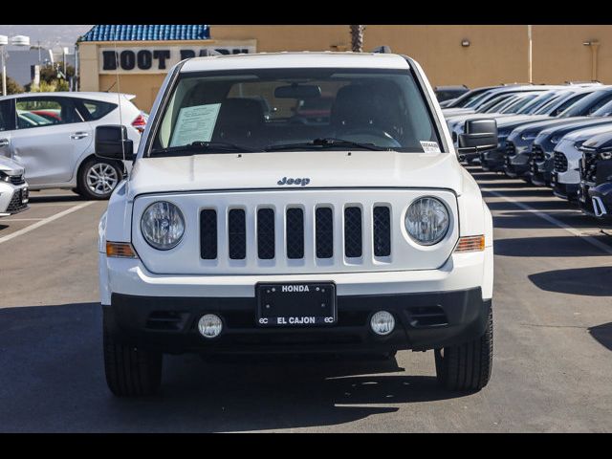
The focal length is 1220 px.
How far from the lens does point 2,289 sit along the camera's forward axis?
10.3 meters

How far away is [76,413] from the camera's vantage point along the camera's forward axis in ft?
19.8

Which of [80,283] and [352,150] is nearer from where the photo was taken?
[352,150]

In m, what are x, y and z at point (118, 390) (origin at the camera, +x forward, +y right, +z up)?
(6.24, -0.96, -0.82)

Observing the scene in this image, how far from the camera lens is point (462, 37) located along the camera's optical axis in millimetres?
50406

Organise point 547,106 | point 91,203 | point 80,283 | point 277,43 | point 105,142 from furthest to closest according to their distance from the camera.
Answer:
point 277,43 → point 547,106 → point 91,203 → point 80,283 → point 105,142

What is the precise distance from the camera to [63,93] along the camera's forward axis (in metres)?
18.6

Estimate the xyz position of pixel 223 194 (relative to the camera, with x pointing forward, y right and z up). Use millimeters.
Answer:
(5723, -388, 164)

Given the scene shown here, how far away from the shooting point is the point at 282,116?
705cm

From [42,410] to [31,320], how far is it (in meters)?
2.66

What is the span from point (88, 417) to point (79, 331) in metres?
2.30

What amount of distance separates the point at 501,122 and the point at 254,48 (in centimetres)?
2856

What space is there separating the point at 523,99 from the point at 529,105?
57.8 inches

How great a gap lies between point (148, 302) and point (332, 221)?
0.94 m

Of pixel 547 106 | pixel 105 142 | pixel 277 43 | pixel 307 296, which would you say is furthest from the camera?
pixel 277 43

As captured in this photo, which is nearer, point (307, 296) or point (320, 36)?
point (307, 296)

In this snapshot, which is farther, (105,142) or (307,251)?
(105,142)

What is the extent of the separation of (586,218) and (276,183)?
32.9 feet

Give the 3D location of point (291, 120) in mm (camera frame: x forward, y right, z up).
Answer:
(7004, -85, 623)

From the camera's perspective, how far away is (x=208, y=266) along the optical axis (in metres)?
5.72

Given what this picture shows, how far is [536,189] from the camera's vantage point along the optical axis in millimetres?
19812

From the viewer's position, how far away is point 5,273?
37.0 ft

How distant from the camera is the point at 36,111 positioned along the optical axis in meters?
18.6
